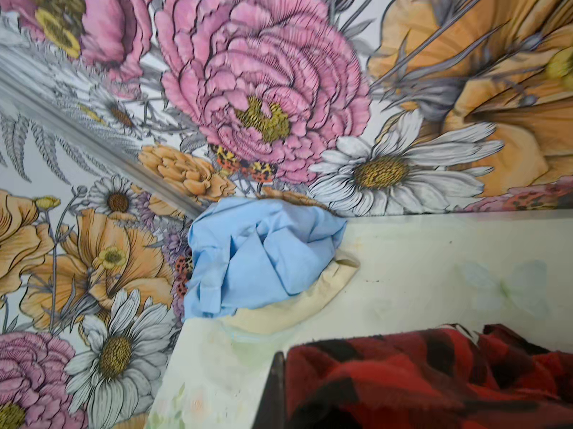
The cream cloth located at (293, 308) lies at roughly 20.4 inches from the camera.
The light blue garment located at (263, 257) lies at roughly 21.6 inches from the camera.
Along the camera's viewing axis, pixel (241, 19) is 11.6 inches out.
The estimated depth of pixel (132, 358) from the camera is 26.5 inches.
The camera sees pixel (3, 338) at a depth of 18.8 inches.
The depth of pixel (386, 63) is 11.2 inches.
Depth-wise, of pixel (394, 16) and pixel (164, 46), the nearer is pixel (394, 16).
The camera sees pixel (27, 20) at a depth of 15.1 inches.
